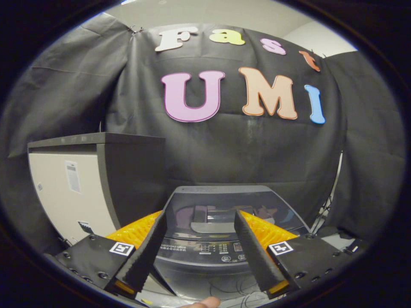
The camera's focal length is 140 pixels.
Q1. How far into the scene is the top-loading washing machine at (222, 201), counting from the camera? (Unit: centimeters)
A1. 41.1 cm

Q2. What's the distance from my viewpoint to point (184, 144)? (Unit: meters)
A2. 0.650 m

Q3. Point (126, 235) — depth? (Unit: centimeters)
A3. 7.7 cm

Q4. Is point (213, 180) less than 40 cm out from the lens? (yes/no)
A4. no

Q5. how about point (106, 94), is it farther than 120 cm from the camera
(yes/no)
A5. no

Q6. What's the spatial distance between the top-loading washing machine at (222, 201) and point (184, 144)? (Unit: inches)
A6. 14.1 in

